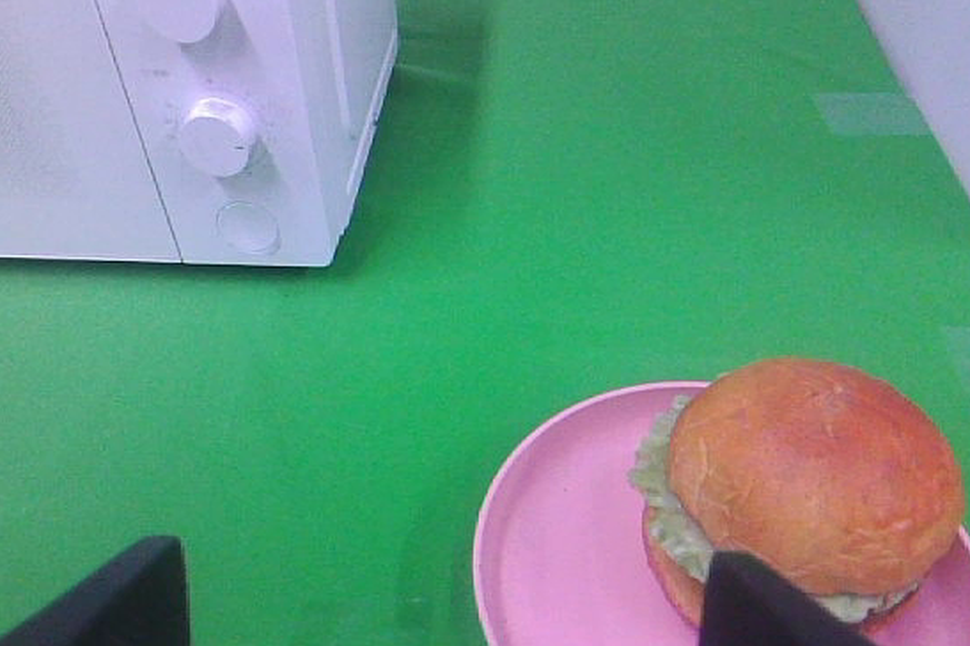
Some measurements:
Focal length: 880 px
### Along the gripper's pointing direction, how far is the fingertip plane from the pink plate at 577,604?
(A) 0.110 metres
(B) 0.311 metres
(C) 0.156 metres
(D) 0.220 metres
D

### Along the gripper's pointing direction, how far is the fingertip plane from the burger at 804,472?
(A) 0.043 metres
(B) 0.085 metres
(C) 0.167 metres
C

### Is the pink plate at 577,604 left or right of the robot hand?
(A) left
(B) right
B

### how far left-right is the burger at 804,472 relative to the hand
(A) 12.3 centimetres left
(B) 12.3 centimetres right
B

